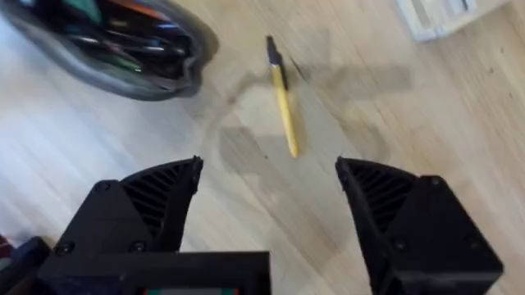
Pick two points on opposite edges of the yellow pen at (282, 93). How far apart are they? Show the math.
Physical size ≈ 14.5 cm
Edge pixels: (271, 36), (295, 157)
Size in pixels = √((295 - 271)² + (157 - 36)²) = 123 px
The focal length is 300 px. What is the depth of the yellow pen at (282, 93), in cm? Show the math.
Depth = focal length · physical size / size in pixels = 300 · 14.5 / 123 = 35.4 cm
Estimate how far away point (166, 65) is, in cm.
30.1
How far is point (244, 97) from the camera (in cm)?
35.8
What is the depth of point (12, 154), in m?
0.38
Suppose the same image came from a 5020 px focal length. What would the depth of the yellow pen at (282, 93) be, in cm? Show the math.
Depth = focal length · physical size / size in pixels = 5020 · 14.5 / 123 = 591.8 cm
